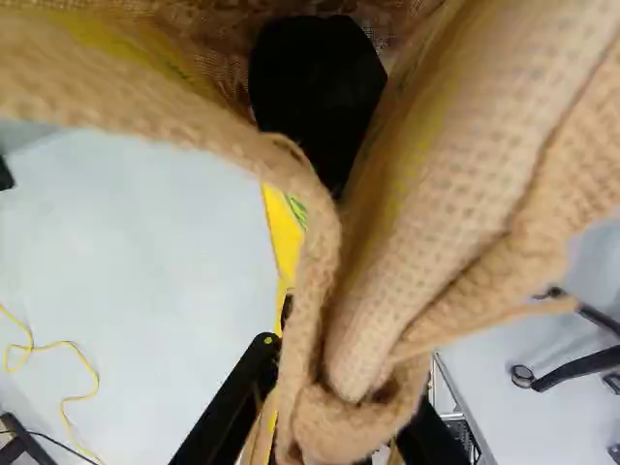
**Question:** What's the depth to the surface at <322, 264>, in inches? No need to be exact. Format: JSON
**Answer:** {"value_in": 3}

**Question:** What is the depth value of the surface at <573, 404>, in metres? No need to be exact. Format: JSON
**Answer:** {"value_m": 0.89}

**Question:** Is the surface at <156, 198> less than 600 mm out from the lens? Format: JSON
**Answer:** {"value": false}

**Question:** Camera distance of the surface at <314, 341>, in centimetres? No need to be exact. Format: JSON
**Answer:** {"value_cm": 8}

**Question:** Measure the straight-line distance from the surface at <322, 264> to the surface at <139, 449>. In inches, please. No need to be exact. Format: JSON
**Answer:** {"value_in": 76}

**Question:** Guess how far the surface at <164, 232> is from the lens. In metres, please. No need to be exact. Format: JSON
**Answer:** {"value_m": 0.82}

